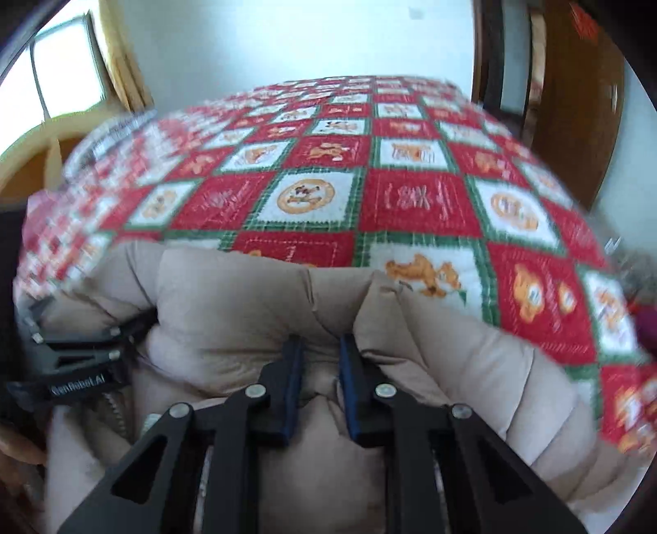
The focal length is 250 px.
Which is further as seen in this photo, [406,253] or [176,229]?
[176,229]

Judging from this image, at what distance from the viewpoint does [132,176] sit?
358 millimetres

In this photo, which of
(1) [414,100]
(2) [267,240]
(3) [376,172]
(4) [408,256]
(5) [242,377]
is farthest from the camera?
(1) [414,100]

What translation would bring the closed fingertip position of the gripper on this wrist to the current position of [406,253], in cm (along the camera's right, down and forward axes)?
(5.3, -5.4, 2.6)

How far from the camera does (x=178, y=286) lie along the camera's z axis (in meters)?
0.111

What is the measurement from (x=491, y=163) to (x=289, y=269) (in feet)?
0.877

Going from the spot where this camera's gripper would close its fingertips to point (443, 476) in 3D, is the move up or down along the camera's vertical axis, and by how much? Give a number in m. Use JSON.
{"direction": "down", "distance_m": 0.018}

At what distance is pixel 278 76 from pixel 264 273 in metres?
1.980

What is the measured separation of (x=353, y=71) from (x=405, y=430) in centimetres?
196.4

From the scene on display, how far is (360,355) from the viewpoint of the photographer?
0.306 ft

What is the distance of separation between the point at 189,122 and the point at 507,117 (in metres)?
3.478

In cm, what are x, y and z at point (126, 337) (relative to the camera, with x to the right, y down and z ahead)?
(-11.1, 3.2, 10.7)

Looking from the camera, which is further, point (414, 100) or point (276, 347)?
point (414, 100)

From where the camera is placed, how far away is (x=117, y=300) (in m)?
0.119

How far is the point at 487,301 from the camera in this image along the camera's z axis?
4.93 inches

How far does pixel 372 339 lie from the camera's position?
3.76 inches

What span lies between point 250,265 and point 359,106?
1.384 ft

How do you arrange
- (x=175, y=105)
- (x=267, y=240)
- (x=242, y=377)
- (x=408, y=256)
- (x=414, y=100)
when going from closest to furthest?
1. (x=242, y=377)
2. (x=408, y=256)
3. (x=267, y=240)
4. (x=414, y=100)
5. (x=175, y=105)

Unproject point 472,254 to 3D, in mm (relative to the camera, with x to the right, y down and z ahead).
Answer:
(101, -18, 146)

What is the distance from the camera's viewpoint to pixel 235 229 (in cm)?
19.6

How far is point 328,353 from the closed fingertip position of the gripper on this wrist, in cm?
2.1

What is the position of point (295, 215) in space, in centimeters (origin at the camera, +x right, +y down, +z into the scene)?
(-2.1, -5.2, 19.4)

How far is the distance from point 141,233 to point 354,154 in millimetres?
249

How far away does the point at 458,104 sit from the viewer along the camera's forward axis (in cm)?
38.6

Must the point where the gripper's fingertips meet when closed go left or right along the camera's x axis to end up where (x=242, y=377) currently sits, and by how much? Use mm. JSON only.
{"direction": "left", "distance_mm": 35}

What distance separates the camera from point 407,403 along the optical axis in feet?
0.213
